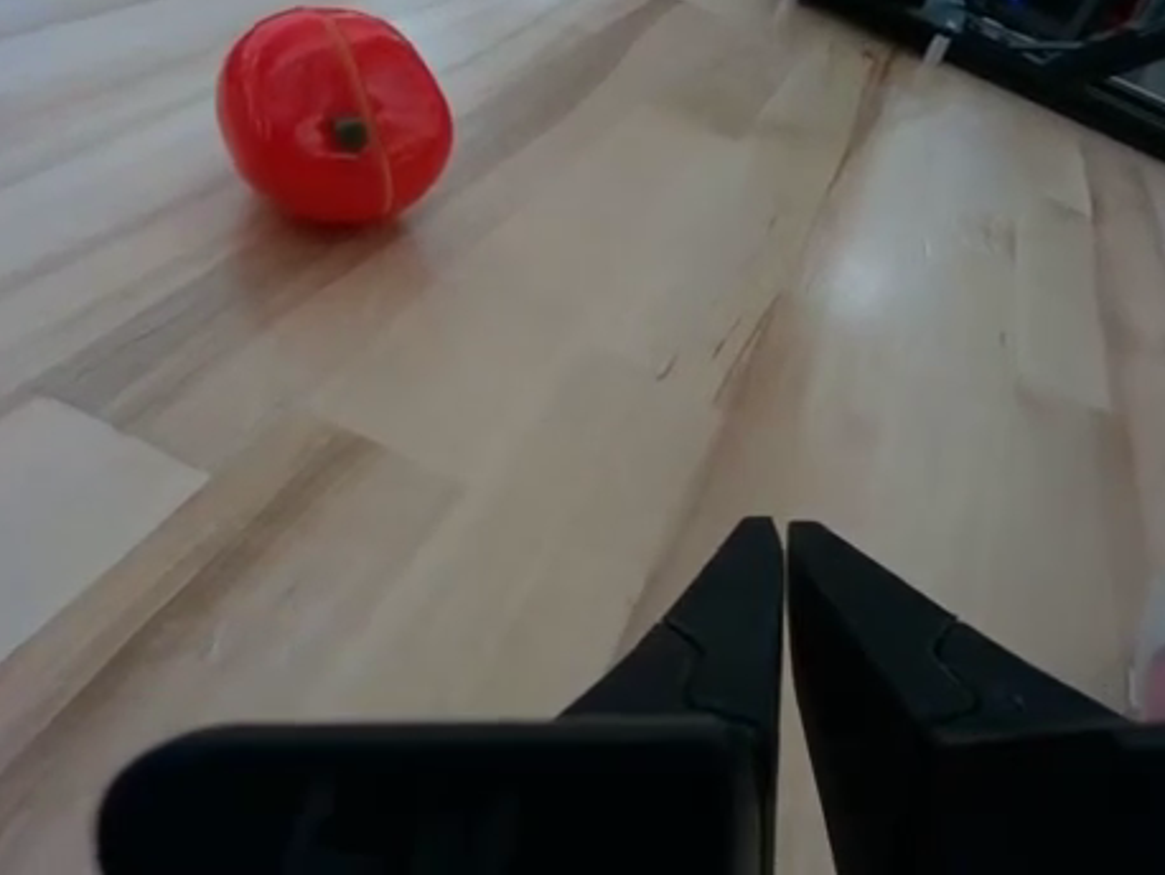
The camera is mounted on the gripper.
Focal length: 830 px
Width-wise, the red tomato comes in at 5.9 cm.
